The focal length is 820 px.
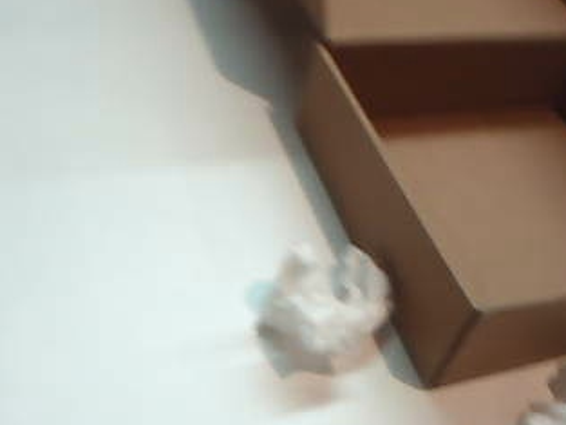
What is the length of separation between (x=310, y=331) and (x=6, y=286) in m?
0.135

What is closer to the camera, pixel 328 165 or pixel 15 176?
pixel 15 176

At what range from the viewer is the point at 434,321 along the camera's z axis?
0.364 m

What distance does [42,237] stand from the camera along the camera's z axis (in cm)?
39.0

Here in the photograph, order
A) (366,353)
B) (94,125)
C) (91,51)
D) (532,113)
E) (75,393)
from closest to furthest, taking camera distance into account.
(75,393) < (366,353) < (94,125) < (91,51) < (532,113)

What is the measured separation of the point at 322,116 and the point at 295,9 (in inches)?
6.00

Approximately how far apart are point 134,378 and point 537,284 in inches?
8.60

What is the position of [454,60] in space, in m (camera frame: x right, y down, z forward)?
(0.104, -0.092, 0.491)

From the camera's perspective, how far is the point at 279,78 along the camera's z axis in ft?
1.681

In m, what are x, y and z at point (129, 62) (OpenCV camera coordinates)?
(-0.091, -0.090, 0.491)

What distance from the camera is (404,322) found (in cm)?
38.9

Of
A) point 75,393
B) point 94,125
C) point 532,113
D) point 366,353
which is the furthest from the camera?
point 532,113

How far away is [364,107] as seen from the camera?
0.493 meters

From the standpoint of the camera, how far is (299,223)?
43.2 centimetres

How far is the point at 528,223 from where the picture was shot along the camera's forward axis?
1.539 ft

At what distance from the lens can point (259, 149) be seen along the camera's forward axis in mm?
465

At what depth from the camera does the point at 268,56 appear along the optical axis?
0.525 metres

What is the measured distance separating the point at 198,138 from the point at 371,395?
0.576ft

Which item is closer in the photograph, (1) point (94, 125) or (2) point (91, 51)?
(1) point (94, 125)

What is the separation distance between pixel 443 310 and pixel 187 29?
0.267 m

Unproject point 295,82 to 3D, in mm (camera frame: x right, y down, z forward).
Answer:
(8, -82, 513)

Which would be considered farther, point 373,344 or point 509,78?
point 509,78

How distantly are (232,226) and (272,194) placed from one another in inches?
1.34
